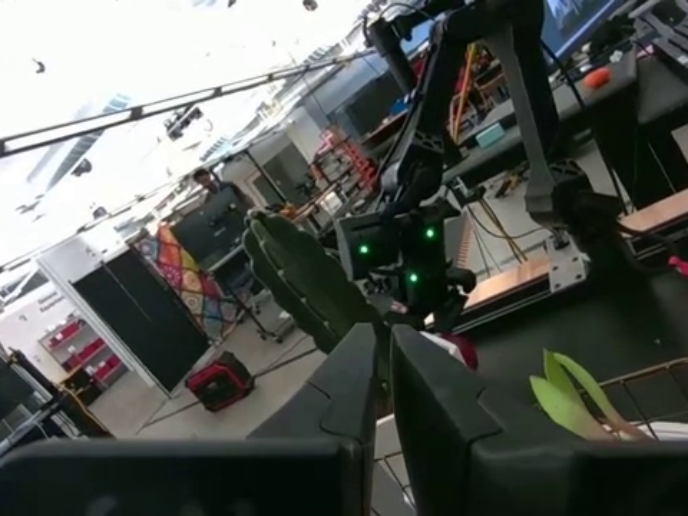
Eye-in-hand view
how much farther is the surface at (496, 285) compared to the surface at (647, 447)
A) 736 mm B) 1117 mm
A
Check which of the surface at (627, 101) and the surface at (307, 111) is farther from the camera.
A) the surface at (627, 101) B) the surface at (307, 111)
B
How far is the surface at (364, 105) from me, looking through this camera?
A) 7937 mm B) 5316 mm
B
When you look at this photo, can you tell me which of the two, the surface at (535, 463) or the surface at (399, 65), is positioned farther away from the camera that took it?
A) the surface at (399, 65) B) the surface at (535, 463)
A
